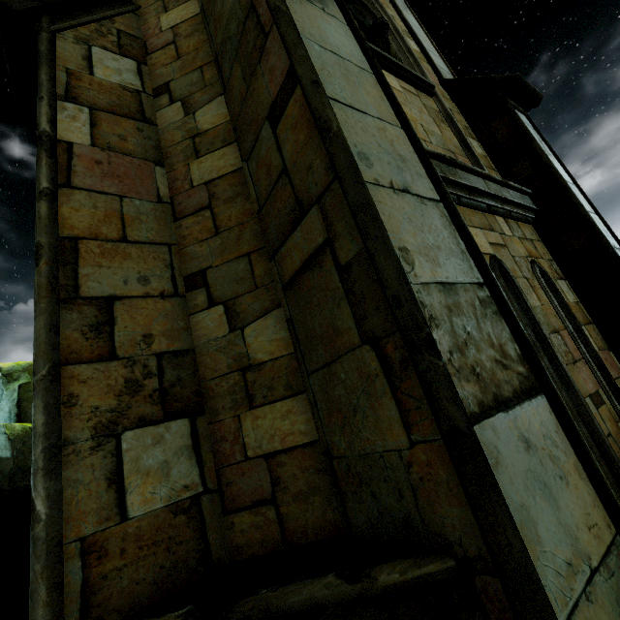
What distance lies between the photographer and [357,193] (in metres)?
1.31

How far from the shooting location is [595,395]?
2.97 m

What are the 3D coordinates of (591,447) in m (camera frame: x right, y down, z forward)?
(2.22, 1.08, 2.44)

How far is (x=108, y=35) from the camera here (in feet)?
9.63

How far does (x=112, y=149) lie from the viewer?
2.41 meters

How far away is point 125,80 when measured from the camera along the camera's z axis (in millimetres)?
2789

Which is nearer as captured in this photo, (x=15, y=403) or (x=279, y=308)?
(x=279, y=308)

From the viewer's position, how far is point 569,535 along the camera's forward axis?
1067mm

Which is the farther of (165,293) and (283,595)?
(165,293)

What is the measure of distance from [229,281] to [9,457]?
27.8 ft

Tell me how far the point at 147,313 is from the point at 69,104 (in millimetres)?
1840

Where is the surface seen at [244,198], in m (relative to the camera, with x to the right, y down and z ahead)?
(-0.49, -0.83, 2.31)

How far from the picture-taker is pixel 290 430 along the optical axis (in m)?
1.78

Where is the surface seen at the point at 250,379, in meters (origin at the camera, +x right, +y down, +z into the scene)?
(-0.37, 0.43, 1.92)

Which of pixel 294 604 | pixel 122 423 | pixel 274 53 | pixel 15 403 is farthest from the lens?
pixel 15 403

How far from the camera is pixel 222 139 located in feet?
8.30

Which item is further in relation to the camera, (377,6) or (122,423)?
(377,6)

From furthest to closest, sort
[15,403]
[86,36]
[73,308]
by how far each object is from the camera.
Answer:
[15,403] > [86,36] > [73,308]

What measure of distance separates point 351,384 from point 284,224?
1.06 m

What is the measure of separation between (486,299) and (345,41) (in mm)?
1999

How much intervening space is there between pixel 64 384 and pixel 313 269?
4.76 feet

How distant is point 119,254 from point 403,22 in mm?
7049

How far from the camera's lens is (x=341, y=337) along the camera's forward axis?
5.02 feet
